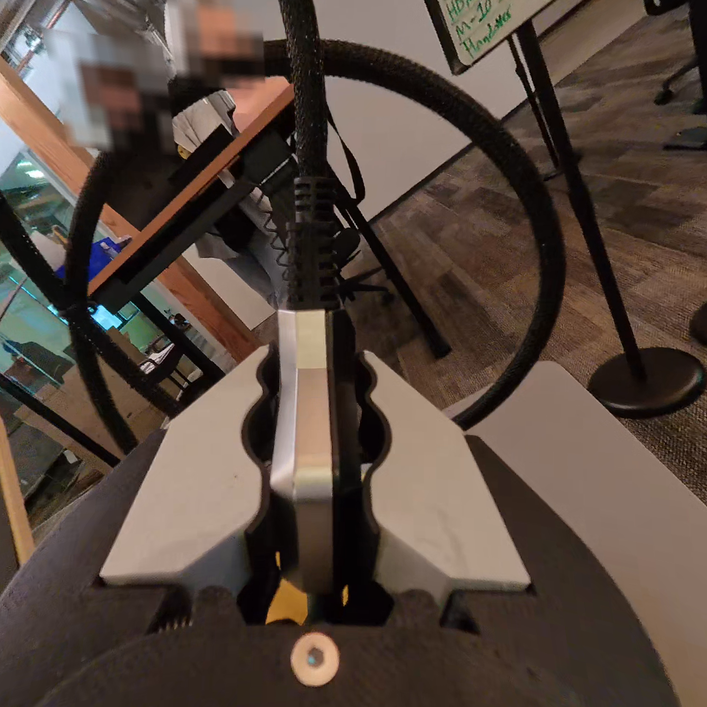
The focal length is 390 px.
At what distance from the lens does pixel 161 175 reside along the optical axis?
140.1cm

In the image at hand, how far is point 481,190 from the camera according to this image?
3133 millimetres

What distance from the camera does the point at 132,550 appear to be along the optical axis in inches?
2.35

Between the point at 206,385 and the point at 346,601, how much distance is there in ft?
7.28

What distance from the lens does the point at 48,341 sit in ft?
15.00

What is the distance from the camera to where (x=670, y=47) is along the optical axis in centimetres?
295.4

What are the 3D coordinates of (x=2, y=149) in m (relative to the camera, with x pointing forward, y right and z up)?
(3.179, -2.969, 1.687)

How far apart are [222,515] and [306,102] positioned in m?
0.10

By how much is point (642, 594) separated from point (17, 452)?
5.84m

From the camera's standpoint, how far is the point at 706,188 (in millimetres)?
1638

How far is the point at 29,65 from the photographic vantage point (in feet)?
9.74

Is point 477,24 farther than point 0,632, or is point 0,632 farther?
point 477,24

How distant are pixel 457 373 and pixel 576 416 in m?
1.31

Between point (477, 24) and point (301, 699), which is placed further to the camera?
point (477, 24)

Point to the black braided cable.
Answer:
[529,208]

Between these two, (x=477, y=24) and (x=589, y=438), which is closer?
(x=589, y=438)

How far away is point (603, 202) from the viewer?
1987 millimetres

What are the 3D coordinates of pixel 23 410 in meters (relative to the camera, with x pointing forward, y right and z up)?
(2.954, -2.762, -0.486)
